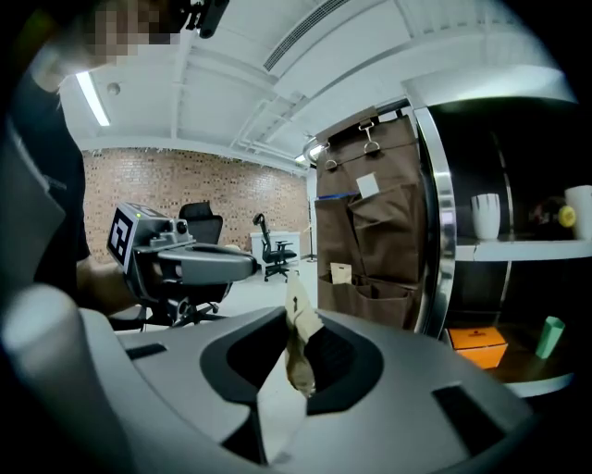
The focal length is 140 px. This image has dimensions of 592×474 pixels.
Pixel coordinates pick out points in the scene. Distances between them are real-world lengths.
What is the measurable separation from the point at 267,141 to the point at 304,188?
5.472ft

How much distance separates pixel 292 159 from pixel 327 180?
10.750 ft

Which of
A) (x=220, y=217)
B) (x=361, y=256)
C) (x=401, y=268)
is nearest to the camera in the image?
(x=401, y=268)

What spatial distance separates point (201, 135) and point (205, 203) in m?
1.969

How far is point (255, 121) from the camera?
6.127 feet

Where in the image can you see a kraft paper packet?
(298, 343)

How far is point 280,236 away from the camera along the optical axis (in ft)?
8.853

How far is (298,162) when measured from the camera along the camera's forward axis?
3375 mm

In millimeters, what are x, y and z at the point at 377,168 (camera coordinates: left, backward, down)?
(-164, -238, -135)

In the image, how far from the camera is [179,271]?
0.120 m

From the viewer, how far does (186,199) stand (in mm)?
2126

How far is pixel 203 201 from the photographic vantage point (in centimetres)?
231.0

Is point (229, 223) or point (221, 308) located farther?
point (229, 223)

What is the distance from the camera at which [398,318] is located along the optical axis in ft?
0.667

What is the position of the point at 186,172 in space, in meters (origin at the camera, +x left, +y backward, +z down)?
(2.017, -2.083, -1.176)

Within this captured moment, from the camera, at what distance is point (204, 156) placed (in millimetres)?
2258

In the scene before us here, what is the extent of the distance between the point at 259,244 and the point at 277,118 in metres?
2.370

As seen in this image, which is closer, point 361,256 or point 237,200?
point 361,256
